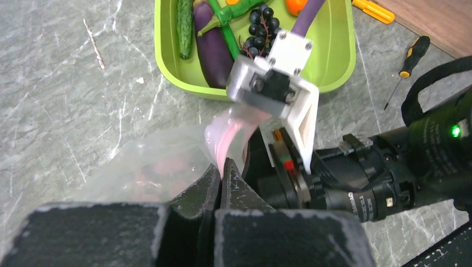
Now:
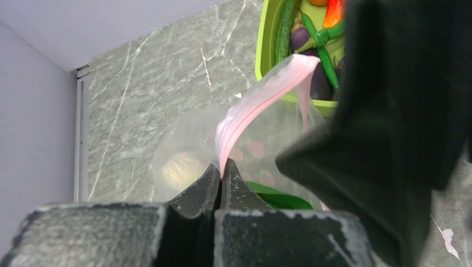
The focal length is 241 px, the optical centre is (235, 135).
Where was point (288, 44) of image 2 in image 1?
[190, 21]
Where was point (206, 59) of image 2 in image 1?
[93, 35]
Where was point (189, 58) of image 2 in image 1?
[69, 32]
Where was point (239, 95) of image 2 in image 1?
[140, 80]
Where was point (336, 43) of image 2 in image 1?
[240, 20]
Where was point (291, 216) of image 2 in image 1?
on the gripper
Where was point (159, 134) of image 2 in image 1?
[42, 135]
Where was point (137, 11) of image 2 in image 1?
out of view
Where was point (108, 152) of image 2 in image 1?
out of view
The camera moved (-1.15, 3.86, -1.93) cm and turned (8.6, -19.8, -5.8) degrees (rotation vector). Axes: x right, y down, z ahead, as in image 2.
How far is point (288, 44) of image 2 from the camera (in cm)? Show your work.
In image 1: (190, 21)
Lens distortion: small
With the camera's turn undone = (190, 21) rotated by (-8.6, 19.8, 5.8) degrees = (284, 63)
Shift in y = 63 - 44 = 19 px
Pixels from centre = 63 - 135 = -72 px
Depth = (focal length * move down - pixels from centre * move ahead) / shift = (241 * 3.86 - (-72) * (-1.93)) / 19 = (930.26 - 138.96) / 19 = 791.3 / 19 = 41.6 cm
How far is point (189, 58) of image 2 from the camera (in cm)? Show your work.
In image 1: (69, 32)
Lens distortion: small
With the camera's turn undone = (69, 32) rotated by (-8.6, 19.8, 5.8) degrees = (183, 74)
Shift in y = 74 - 58 = 16 px
Pixels from centre = 74 - 135 = -61 px
Depth = (focal length * move down - pixels from centre * move ahead) / shift = (241 * 3.86 - (-61) * (-1.93)) / 16 = (930.26 - 117.73) / 16 = 812.53 / 16 = 50.8 cm
